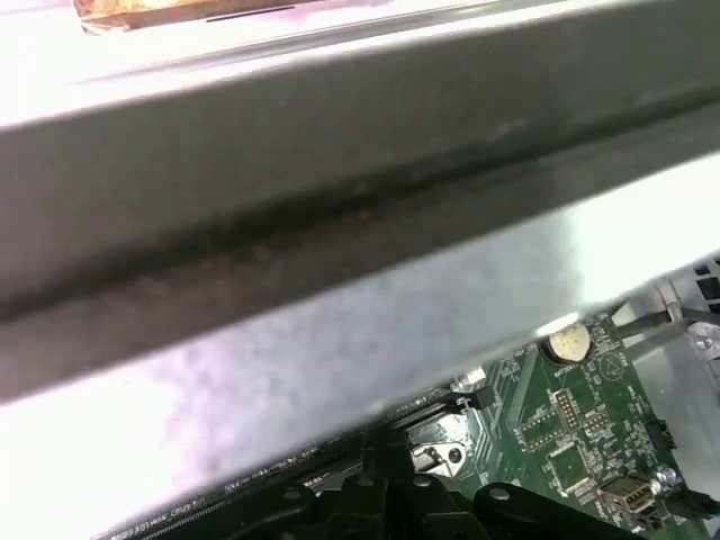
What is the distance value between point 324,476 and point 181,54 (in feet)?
0.635

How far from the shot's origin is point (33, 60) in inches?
7.42

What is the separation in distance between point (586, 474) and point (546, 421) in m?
0.028

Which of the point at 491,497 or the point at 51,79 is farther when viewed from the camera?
the point at 51,79

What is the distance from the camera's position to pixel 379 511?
0.291 feet

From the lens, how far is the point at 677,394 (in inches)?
8.73

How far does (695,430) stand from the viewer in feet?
0.720

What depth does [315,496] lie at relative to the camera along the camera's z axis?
4.05 inches

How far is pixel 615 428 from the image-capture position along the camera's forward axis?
194 millimetres

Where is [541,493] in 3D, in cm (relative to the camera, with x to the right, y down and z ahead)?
(7.4, 8.8, 17.9)

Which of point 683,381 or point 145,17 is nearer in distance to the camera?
point 145,17

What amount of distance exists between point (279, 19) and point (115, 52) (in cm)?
7.8

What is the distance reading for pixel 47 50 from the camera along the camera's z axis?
0.191 meters

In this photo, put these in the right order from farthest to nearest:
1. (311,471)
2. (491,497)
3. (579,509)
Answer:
(579,509) → (311,471) → (491,497)

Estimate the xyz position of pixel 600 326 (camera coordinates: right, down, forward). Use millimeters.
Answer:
(110, 23, 203)

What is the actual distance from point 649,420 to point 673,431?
0.106 ft

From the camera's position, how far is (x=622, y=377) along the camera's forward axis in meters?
0.200

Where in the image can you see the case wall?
[338,224]
